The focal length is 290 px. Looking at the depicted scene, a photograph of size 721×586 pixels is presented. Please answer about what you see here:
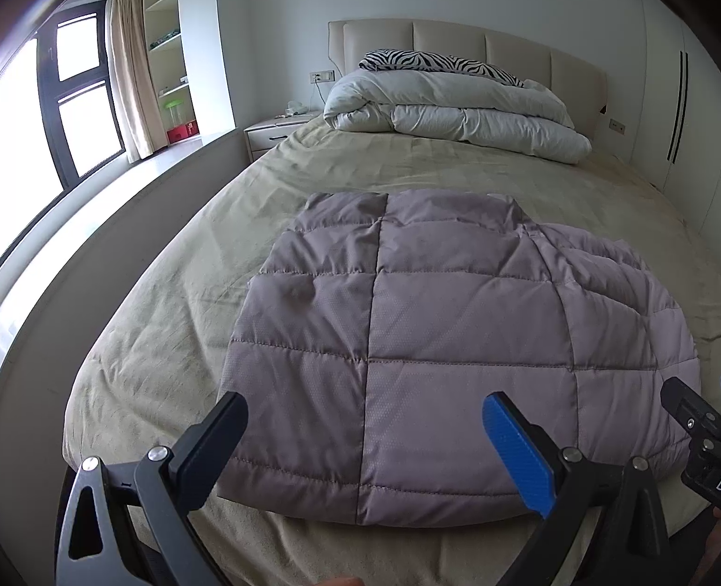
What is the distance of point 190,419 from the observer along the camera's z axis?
206 millimetres

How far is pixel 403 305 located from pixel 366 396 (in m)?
0.067

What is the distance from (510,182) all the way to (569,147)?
447 mm

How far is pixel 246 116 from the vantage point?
5.228 ft

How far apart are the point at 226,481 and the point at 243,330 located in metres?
0.107

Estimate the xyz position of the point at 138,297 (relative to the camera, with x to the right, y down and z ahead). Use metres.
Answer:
(-0.329, 0.002, 0.330)

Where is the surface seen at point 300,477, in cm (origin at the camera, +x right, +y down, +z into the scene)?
(-3.5, 10.7, 13.9)

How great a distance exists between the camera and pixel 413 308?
19.0 cm

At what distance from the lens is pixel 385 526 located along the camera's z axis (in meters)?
0.148

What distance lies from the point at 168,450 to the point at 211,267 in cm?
35.1

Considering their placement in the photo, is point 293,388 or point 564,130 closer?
point 293,388

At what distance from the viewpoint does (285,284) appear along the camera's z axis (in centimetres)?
22.3

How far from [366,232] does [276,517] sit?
24.7cm

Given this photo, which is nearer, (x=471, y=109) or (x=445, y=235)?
(x=445, y=235)

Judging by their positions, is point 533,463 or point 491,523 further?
point 491,523

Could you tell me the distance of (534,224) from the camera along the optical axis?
0.885 feet

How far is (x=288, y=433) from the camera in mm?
150

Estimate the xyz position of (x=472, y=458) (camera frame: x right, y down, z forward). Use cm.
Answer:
(6.2, 9.0, 12.9)

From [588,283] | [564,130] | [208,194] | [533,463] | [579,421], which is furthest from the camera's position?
[208,194]

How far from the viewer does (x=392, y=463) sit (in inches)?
5.45

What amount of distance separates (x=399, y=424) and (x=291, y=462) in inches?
2.66

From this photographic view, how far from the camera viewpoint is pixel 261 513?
0.154 m

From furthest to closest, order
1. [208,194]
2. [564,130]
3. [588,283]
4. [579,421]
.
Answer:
[208,194], [564,130], [588,283], [579,421]
